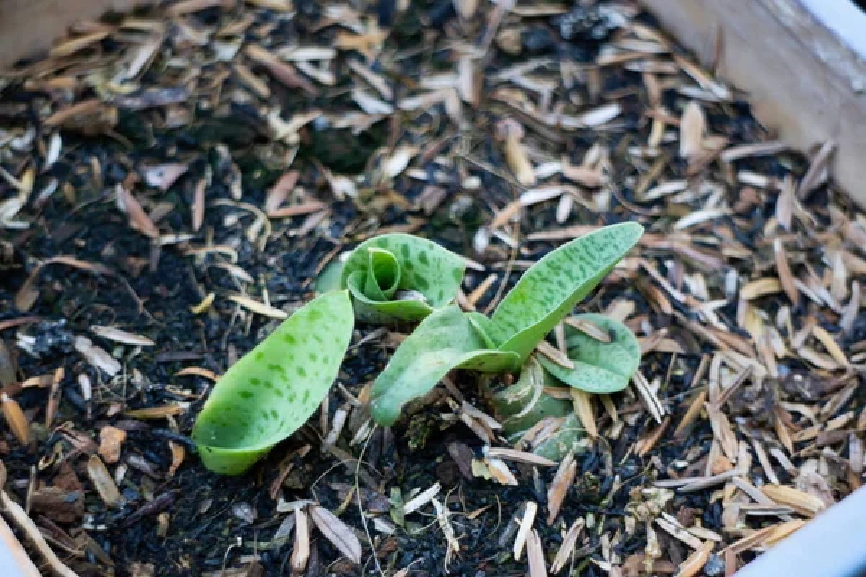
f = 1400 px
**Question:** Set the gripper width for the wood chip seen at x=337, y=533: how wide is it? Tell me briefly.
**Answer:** 0.003 m, roughly.

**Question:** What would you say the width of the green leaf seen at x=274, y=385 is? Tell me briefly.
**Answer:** 0.012 m wide.

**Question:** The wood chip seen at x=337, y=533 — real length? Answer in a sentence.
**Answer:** I'd guess 0.010 m.

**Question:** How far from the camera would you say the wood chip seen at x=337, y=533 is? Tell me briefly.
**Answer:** Estimated at 0.192 m.

